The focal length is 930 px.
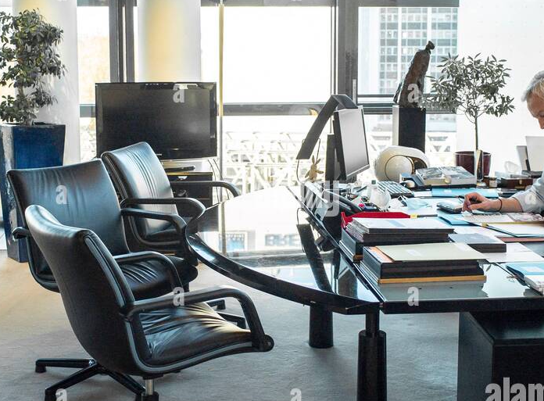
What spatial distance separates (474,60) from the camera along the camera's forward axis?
5560 mm

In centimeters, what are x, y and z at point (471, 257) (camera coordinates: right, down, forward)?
(61, 18, 284)

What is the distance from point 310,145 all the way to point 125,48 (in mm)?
3362

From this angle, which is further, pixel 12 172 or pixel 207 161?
pixel 207 161

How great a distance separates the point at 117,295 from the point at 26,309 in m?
2.95

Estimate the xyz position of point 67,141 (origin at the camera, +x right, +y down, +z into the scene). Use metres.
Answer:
(-1.52, -0.44, 7.01)

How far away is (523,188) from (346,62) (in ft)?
10.5

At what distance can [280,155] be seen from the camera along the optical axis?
7.82m

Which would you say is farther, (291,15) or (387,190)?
(291,15)

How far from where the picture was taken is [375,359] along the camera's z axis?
3234 millimetres

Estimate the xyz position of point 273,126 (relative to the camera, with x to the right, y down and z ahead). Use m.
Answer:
(0.02, -0.62, 7.82)

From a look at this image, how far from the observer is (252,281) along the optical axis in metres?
2.91

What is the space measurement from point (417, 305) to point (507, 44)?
522 cm

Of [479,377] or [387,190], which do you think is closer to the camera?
[479,377]

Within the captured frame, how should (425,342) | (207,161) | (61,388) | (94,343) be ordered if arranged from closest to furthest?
(94,343), (61,388), (425,342), (207,161)

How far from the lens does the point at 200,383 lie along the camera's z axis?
414 centimetres

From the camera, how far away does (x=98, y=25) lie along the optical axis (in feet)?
25.3

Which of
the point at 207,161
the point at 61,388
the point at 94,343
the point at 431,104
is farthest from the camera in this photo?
the point at 207,161

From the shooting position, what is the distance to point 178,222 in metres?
4.07

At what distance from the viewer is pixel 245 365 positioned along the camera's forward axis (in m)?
4.38

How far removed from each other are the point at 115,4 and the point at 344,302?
559 centimetres

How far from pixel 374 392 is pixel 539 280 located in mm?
856

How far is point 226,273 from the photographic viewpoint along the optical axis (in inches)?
120
